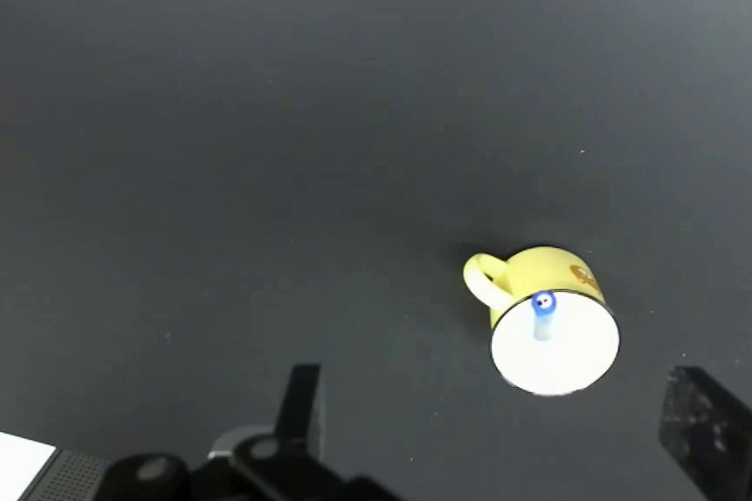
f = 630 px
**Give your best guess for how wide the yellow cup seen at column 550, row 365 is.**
about 82mm

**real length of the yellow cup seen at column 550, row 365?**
about 118mm

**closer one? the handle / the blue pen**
the blue pen

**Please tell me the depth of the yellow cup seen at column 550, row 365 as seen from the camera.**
about 477mm

